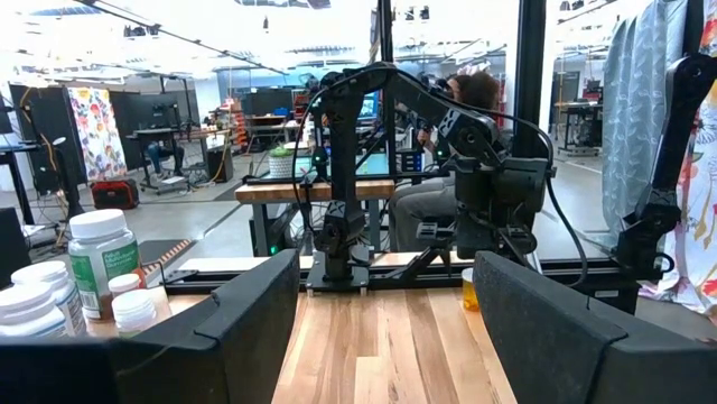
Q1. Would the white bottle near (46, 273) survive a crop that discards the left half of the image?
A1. No.

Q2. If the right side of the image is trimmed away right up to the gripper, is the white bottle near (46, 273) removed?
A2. No.

